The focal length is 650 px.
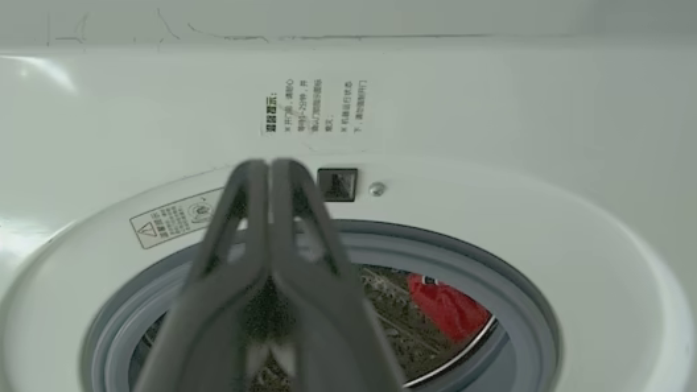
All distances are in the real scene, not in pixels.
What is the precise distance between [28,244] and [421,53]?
0.780ft

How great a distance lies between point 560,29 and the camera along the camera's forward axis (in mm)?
306

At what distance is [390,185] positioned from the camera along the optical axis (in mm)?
372

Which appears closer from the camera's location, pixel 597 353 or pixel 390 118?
pixel 390 118

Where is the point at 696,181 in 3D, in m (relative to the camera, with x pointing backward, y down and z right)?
(-0.367, -0.009, 0.182)

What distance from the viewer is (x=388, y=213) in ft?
1.273

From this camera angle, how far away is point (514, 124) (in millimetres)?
327

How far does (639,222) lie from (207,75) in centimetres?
25.0

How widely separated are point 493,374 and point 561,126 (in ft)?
1.003

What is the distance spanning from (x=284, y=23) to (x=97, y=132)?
10.6 centimetres

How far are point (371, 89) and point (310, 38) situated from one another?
38 millimetres

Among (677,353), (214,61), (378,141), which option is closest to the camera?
(214,61)

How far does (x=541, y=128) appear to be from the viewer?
0.331m

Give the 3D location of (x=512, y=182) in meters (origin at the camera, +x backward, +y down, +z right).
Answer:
(-0.378, -0.008, 0.090)

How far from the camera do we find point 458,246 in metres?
0.415

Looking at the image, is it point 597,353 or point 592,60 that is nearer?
point 592,60

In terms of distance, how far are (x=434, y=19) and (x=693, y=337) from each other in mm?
295

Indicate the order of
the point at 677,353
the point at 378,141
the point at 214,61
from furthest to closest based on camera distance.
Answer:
the point at 677,353
the point at 378,141
the point at 214,61

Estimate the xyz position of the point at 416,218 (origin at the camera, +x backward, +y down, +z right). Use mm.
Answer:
(-393, 12, 39)

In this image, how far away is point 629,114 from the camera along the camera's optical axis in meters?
0.331

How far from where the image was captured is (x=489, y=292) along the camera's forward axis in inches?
17.22

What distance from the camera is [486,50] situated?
30.0cm
